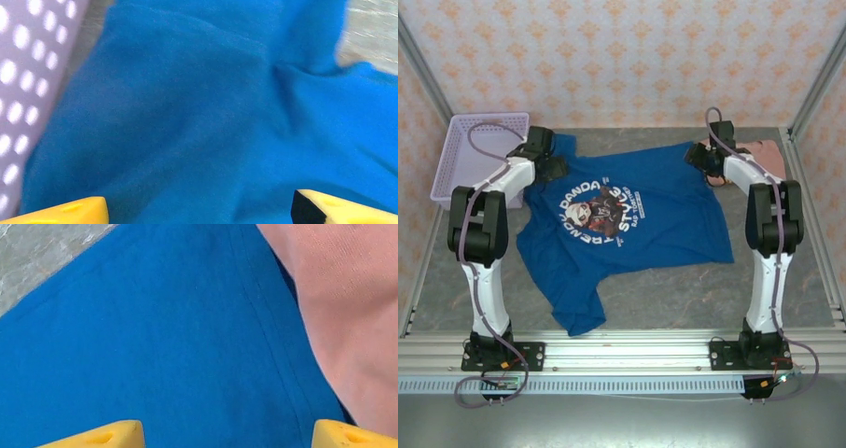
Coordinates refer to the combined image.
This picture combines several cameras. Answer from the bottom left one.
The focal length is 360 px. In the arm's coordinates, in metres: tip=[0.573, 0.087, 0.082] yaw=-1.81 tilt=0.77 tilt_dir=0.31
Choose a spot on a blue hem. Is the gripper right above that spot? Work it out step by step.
Blue hem: at (204, 361)
Going straight down, the gripper lands at: (289, 413)
Gap right in the picture ≈ -0.038 m
Gap up in the picture ≈ 0.021 m
Picture right, in the arm's axes = (cos(yaw), sin(yaw)) = (cos(-1.81), sin(-1.81)) = (-0.237, -0.972)
Picture up, in the arm's axes = (-sin(yaw), cos(yaw)) = (0.972, -0.237)
Move = gap right × picture right + gap up × picture up = -0.038 × (-0.237, -0.972) + 0.021 × (0.972, -0.237) = (0.029, 0.032) m
Target = tip + move = (0.573, 0.087) + (0.029, 0.032) = (0.602, 0.119) m
Length of the move = √(0.029² + 0.032²) = 0.043 m
Lined up (within 0.02 m)? 0.043 ≥ 0.02, so no
